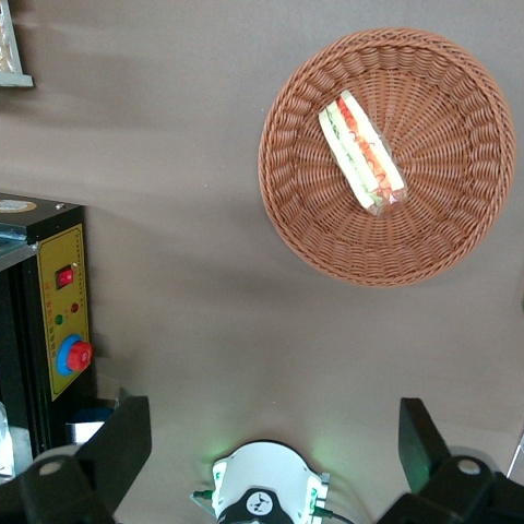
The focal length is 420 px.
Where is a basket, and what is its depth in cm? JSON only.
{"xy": [286, 209], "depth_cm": 53.2}
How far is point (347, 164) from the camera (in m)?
0.451
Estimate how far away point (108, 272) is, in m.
0.625
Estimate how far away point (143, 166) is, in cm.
56.6
